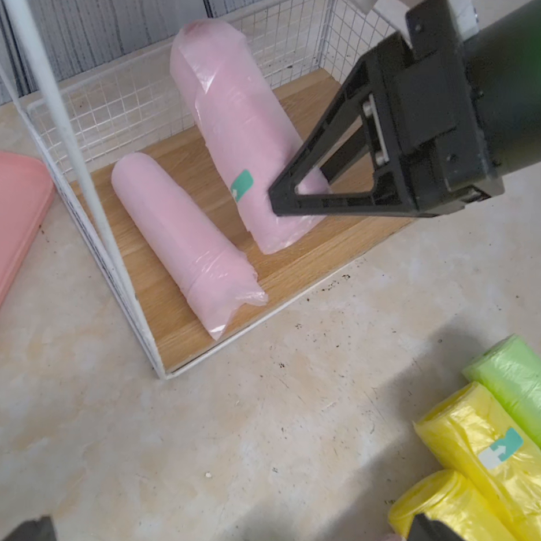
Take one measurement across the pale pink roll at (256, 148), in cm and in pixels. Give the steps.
True size ≈ 13.0 cm
Endpoints: (193, 22), (300, 237)
Size in the image = √((300 − 193)² + (237 − 22)²) = 240 px
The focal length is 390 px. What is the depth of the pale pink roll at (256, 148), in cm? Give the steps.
Depth = focal length × true size / size in the image = 390 × 13.0 / 240 = 21.1 cm
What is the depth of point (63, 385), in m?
0.28
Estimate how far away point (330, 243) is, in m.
0.32
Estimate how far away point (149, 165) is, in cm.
29.2
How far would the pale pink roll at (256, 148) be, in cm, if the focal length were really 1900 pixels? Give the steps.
Depth = focal length × true size / size in the image = 1900 × 13.0 / 240 = 102.9 cm
